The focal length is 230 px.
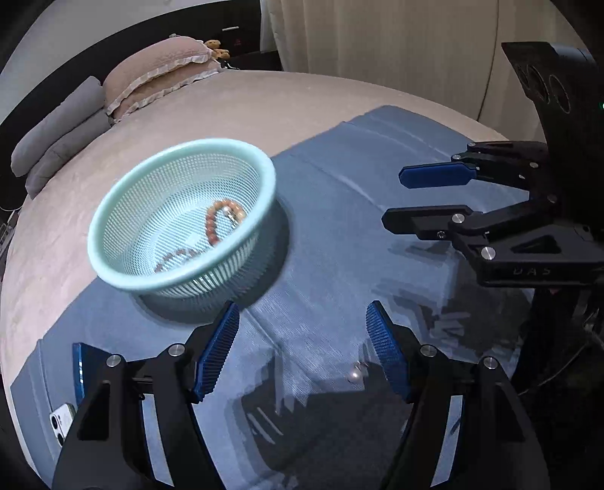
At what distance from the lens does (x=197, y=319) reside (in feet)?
0.644

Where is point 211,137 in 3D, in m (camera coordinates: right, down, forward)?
(-0.181, -0.222, 0.412)

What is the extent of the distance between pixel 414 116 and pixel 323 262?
433 mm

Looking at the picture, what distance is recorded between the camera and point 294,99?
510 millimetres

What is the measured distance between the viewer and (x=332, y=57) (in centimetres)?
104.5

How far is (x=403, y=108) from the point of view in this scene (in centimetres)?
46.3

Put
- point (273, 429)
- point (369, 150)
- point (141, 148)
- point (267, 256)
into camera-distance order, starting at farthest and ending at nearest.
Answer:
point (141, 148) > point (369, 150) > point (267, 256) > point (273, 429)

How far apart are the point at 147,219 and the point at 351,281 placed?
261 millimetres

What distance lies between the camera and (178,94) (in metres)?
0.795

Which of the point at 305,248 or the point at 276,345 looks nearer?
the point at 276,345

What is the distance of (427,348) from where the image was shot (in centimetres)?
7.5

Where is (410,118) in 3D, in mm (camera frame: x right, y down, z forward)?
(238, -276, 409)

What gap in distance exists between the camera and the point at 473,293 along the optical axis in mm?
190

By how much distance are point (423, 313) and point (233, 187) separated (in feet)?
0.844

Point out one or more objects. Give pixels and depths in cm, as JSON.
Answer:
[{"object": "mint basket", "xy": [113, 210], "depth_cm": 20.0}]

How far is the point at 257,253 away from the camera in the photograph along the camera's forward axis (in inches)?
9.38

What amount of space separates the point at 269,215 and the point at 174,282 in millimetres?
154

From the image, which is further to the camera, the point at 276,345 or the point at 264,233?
the point at 264,233
